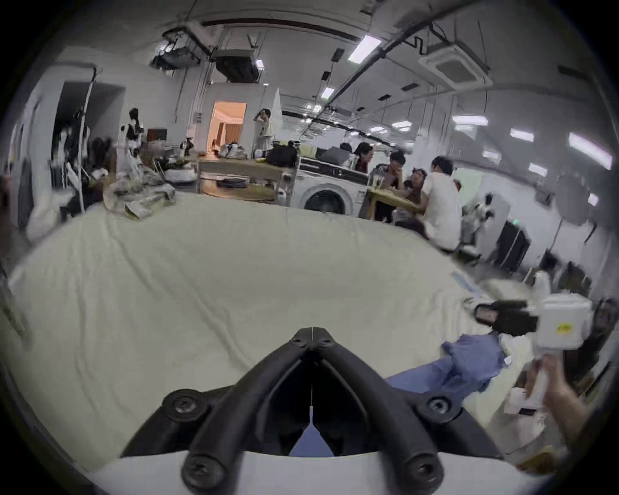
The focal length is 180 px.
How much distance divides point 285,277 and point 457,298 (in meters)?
0.635

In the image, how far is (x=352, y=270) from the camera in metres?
0.540

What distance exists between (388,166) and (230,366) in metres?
2.577

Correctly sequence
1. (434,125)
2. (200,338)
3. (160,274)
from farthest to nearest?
(434,125) > (160,274) > (200,338)

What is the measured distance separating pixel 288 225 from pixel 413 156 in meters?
7.087

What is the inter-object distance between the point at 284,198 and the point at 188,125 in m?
5.245

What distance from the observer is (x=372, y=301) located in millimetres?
429

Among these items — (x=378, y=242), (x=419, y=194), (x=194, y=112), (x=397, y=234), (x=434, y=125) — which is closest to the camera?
(x=378, y=242)

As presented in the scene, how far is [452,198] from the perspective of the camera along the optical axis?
1.273 metres

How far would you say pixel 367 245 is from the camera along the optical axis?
0.754 m

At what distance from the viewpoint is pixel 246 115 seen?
469.4cm

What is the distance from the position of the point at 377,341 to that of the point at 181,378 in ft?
1.133

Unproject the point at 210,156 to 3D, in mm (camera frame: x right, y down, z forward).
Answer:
(-881, -816, 1352)

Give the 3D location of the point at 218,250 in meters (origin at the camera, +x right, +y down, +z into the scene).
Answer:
(-0.246, 0.008, 0.456)

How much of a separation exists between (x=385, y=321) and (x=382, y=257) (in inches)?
13.89

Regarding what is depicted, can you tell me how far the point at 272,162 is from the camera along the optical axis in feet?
4.736

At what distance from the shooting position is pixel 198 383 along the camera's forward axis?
172mm

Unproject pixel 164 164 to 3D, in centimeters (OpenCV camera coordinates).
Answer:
(-296.3, -170.1, 272.7)

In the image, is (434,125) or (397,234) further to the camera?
(434,125)

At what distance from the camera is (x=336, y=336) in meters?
0.313

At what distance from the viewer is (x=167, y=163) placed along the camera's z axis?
104.04 inches

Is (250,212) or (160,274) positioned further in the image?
(250,212)

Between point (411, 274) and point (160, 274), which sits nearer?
point (160, 274)
